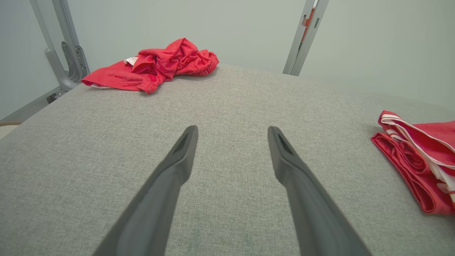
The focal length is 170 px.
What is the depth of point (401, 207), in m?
0.20
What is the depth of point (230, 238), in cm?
15.8
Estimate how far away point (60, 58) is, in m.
0.76
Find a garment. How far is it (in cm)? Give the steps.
Pixel: (174, 57)
Opposite edges: (98, 87), (208, 51)
Span in the image = sqrt((208 - 98)^2 + (87 - 51)^2) = 116 px
Physical span: about 22.8 cm
Distance = focal length * physical span / span in the image = 170 * 22.8 / 116 = 33.4 cm
